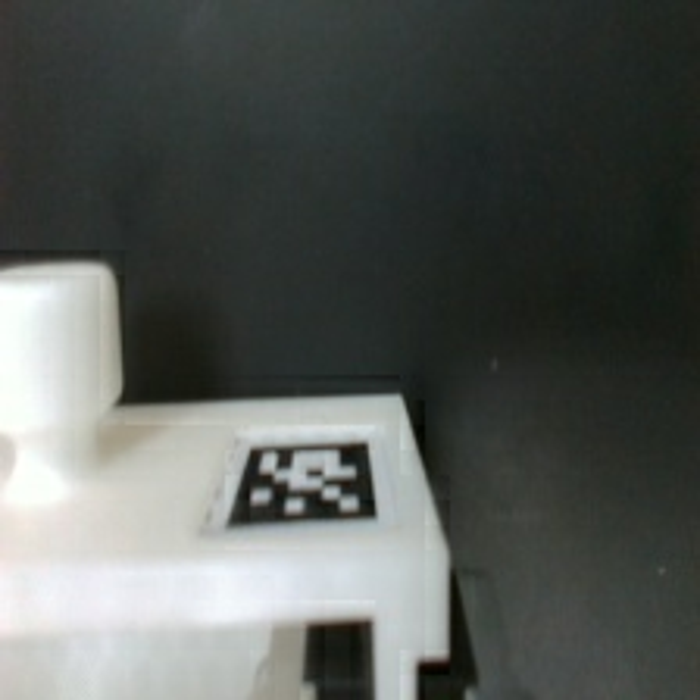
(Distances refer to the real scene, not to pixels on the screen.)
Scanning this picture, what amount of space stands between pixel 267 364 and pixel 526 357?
0.051 m

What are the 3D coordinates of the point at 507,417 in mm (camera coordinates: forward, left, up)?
(98, -30, -8)

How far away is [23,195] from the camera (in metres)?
0.098

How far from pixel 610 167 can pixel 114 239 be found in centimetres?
9.5

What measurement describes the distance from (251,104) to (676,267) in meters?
0.081

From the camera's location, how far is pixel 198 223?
0.097 metres

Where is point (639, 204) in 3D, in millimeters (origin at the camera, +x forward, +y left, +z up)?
(91, -52, 14)

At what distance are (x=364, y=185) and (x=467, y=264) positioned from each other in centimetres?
2.2

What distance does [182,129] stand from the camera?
9.5 centimetres

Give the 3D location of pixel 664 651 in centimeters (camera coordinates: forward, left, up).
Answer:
(10.2, -6.4, -3.6)

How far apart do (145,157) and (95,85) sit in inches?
0.46

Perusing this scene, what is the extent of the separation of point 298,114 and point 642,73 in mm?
62

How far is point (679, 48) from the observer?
88 mm

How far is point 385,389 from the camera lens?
0.325 ft

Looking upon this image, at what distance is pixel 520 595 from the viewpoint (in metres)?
0.102

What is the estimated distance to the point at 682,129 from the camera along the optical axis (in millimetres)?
89

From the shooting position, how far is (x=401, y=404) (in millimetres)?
96

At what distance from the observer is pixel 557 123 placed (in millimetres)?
91
